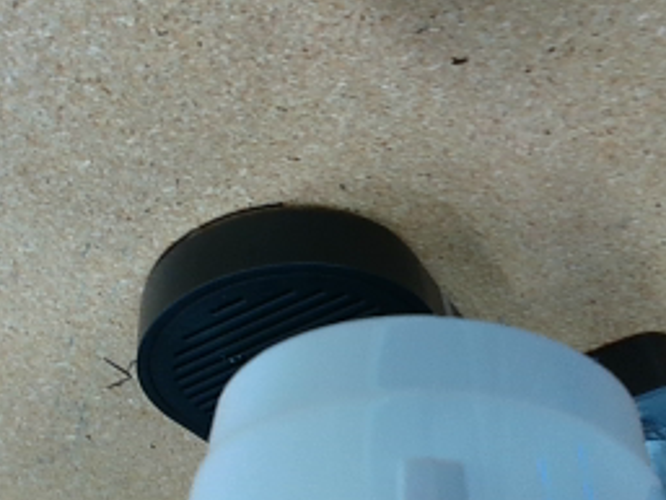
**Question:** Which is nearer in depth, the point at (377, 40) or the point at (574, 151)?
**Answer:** the point at (377, 40)

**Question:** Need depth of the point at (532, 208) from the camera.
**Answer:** 0.306 m

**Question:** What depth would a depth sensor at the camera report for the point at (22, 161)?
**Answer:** 0.265 m

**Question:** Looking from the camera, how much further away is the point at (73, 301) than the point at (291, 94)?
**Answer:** 0.061 m

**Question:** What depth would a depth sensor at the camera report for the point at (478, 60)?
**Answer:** 0.254 m

